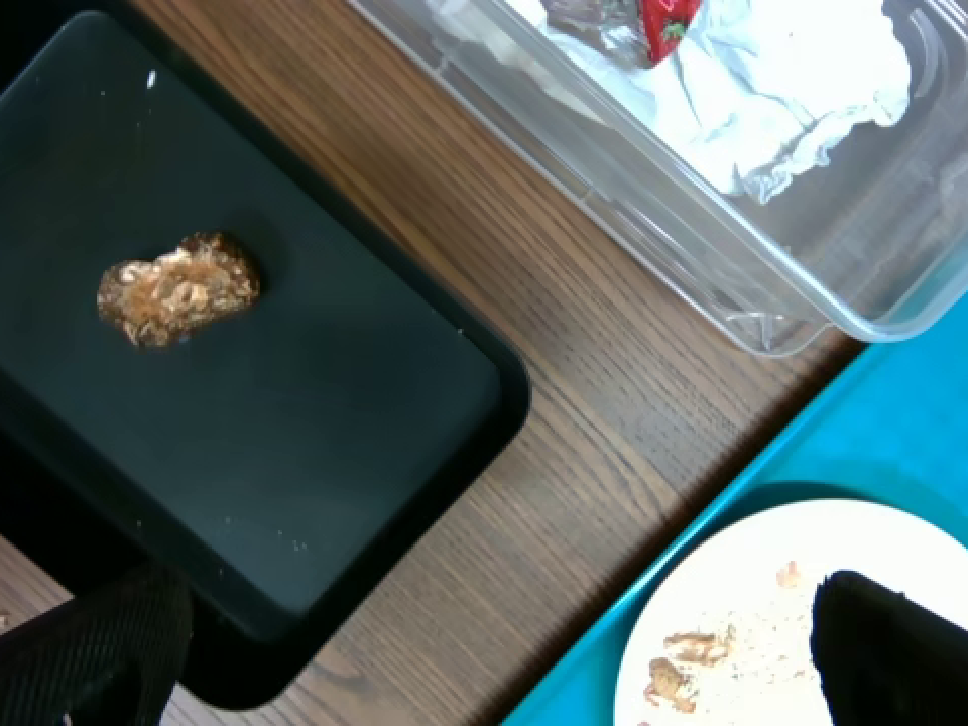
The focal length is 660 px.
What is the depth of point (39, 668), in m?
0.066
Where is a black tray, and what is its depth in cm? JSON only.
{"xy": [253, 454], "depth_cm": 29.4}
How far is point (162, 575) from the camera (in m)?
0.089
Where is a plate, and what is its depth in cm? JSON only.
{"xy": [737, 593], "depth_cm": 29.6}
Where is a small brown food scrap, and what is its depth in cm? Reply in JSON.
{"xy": [168, 295], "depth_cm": 26.6}
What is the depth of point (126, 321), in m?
0.269
